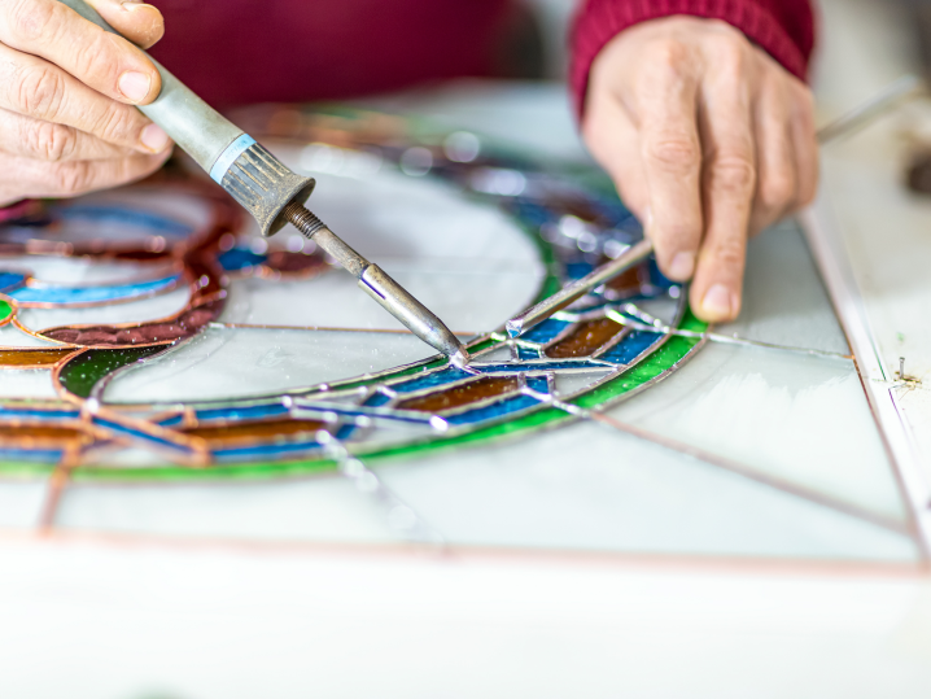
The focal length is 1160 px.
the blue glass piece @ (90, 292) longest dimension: 84 mm.
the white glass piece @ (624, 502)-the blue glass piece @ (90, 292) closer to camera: The white glass piece.
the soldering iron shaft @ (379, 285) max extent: 109 mm.
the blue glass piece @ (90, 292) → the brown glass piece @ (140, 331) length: 54 mm.
